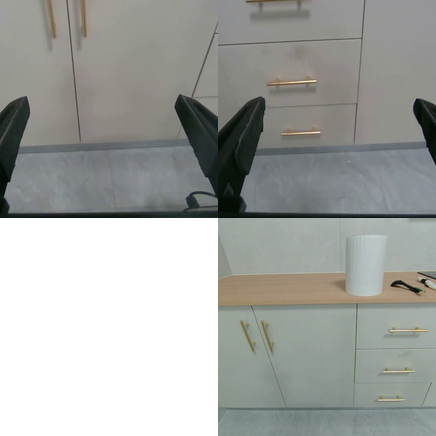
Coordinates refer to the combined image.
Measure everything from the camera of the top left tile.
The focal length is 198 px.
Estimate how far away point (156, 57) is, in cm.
59.7
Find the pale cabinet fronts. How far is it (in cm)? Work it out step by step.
Pixel: (138, 60)
Edges: (75, 71), (199, 71)
Size in the image = 199 - 75 = 124 px
Real size ~ 40.1 cm
Distance from the camera = focal length * real size / size in the image = 198 * 40.1 / 124 = 64.0 cm
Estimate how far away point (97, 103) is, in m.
0.70
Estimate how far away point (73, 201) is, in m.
0.76
